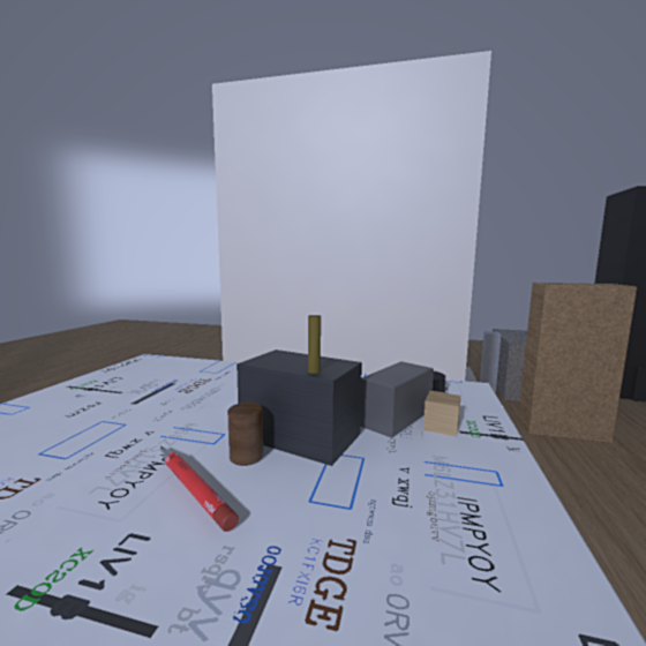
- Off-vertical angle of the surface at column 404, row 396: 0°
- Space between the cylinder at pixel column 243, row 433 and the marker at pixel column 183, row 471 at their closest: 0.032 m
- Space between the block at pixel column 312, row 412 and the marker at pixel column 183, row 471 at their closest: 0.059 m
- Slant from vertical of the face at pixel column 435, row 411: 0°
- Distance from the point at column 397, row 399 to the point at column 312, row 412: 0.092 m
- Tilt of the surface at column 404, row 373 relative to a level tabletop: 0°
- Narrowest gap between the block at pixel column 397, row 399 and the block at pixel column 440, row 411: 0.006 m
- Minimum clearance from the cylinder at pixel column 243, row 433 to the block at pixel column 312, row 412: 0.009 m
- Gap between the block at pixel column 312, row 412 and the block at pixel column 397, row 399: 0.014 m
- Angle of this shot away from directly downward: 80°
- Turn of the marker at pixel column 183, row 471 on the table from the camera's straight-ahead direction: 43°
